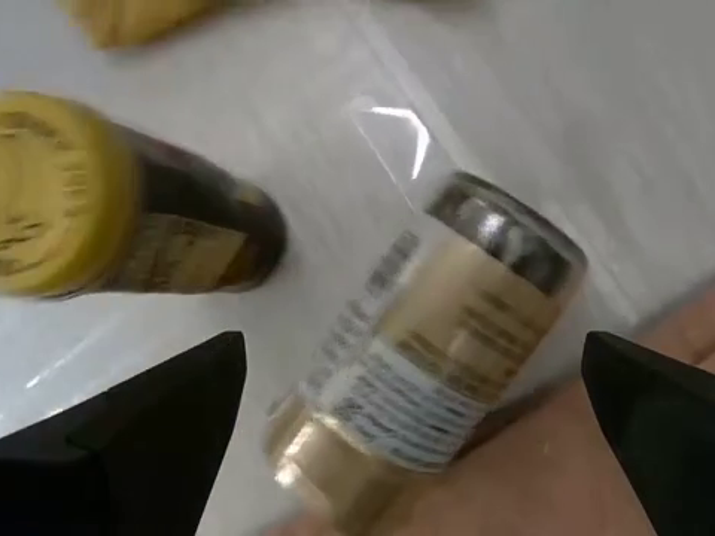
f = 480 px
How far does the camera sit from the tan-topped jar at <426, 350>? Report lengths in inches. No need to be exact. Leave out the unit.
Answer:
5
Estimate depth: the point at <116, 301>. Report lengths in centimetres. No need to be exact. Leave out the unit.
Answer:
23
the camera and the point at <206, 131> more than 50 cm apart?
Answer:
no
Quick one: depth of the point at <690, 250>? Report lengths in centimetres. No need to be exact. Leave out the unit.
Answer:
17
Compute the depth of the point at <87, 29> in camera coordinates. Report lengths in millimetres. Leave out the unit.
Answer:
225
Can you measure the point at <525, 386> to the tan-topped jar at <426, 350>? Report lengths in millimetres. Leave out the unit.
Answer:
72
